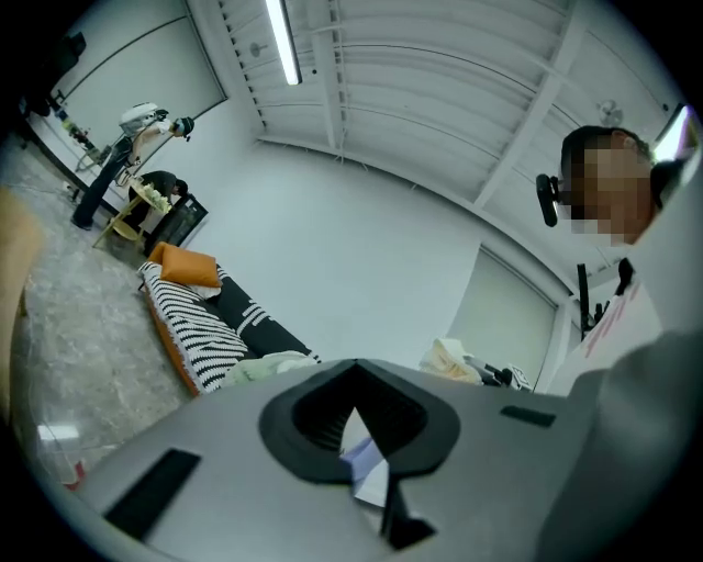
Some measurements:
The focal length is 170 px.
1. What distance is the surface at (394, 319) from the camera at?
1005 millimetres
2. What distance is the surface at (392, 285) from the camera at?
1090 millimetres
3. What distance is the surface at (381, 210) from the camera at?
1308 millimetres
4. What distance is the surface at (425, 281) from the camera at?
1063 millimetres
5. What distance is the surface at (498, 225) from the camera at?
1096 millimetres
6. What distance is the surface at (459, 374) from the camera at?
267 millimetres
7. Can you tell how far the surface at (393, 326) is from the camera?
990 millimetres
